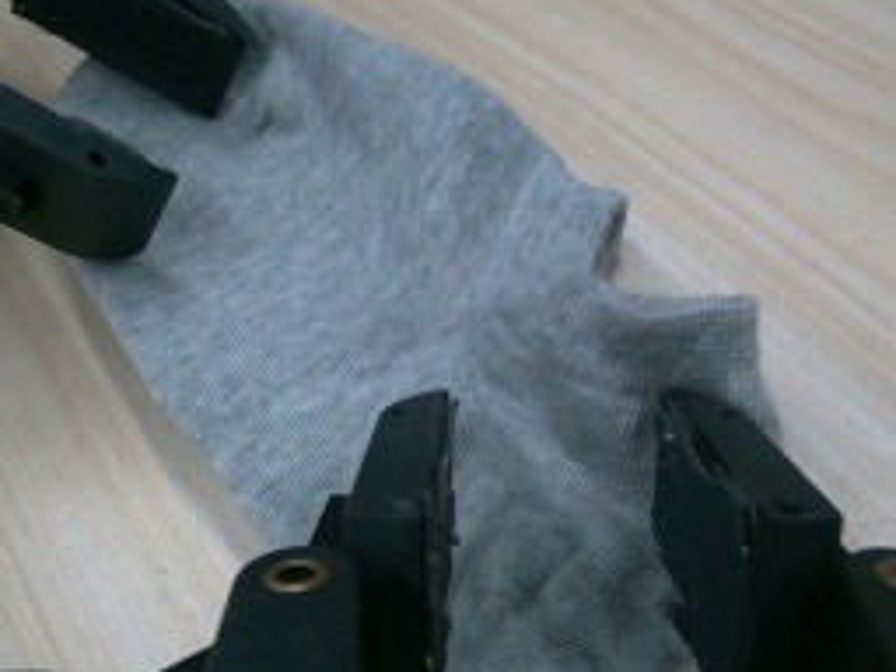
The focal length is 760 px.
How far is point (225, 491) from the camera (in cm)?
12.6
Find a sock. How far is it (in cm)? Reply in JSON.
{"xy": [341, 264], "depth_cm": 14.3}
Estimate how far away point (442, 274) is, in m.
0.13
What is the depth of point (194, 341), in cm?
13.6
